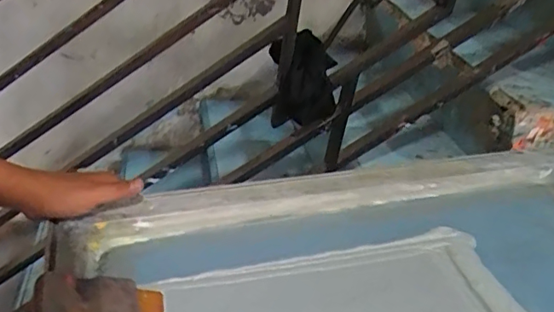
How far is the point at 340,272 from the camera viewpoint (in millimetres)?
555

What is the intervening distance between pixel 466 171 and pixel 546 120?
52.3 cm

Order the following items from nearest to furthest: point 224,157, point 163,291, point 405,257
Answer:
1. point 163,291
2. point 405,257
3. point 224,157

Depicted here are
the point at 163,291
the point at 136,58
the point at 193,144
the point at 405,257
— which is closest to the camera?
the point at 163,291

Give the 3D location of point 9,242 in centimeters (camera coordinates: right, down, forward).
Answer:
(-98.9, 32.0, 197.5)

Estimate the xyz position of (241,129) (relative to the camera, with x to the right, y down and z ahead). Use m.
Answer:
(-0.114, -0.086, 1.714)

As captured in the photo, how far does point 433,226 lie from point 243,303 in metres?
0.245

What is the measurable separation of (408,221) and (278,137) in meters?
1.091

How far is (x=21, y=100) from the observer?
67.79 inches

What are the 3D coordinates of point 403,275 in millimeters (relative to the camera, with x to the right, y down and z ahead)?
(129, 122, 544)

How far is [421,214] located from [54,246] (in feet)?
1.326

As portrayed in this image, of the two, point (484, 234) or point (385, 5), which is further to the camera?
point (385, 5)

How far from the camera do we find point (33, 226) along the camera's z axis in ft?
6.357

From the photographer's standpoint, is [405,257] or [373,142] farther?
[373,142]

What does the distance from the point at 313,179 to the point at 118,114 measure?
148.2 centimetres

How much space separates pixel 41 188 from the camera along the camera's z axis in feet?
1.725

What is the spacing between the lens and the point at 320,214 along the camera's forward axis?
2.022ft

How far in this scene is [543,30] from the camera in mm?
1034

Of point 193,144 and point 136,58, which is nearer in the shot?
point 136,58

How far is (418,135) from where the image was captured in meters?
1.386

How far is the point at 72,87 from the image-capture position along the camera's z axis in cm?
167.4

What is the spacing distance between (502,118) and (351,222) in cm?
60.2

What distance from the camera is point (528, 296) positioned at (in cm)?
55.8
